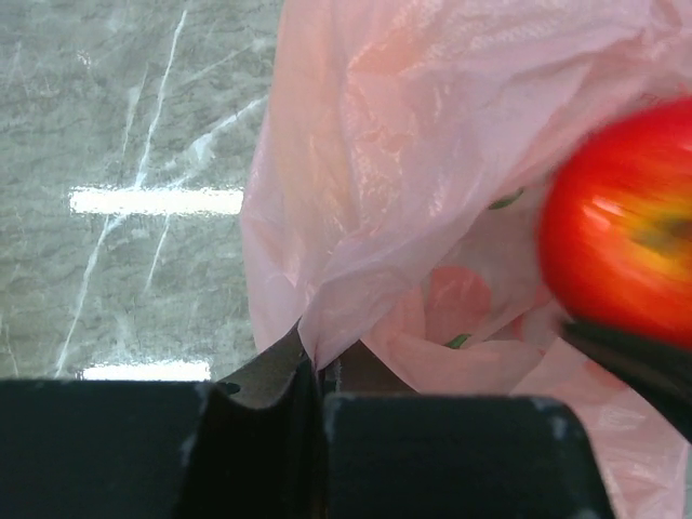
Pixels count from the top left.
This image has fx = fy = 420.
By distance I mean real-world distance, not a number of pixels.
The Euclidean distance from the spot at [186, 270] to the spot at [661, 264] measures 0.205 metres.
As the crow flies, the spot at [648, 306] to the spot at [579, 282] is 0.018 metres.
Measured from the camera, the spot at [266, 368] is 0.087 metres away.
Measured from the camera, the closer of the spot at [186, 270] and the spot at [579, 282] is the spot at [579, 282].
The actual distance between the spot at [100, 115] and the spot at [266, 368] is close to 0.200 metres.
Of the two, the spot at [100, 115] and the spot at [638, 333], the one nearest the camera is the spot at [638, 333].
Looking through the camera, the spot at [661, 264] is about 0.108 metres away.
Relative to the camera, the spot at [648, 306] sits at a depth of 0.110 metres.
